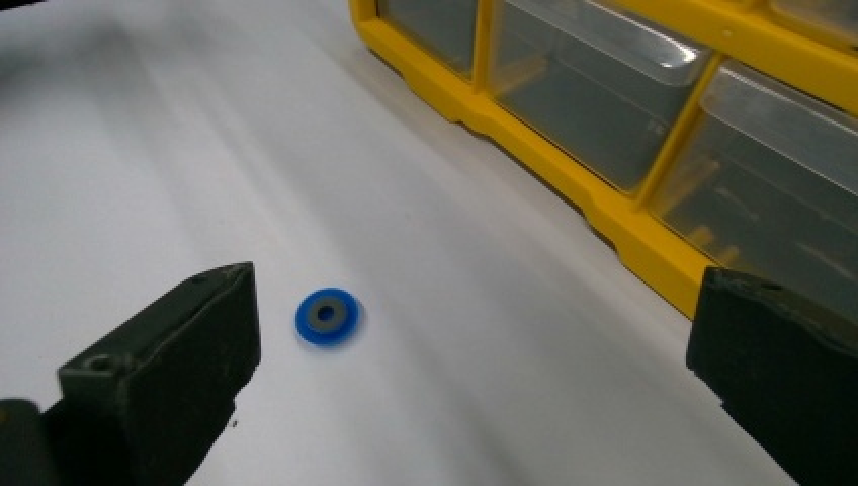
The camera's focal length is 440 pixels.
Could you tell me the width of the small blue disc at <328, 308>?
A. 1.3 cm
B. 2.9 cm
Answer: B. 2.9 cm
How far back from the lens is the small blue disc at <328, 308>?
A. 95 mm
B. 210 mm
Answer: B. 210 mm
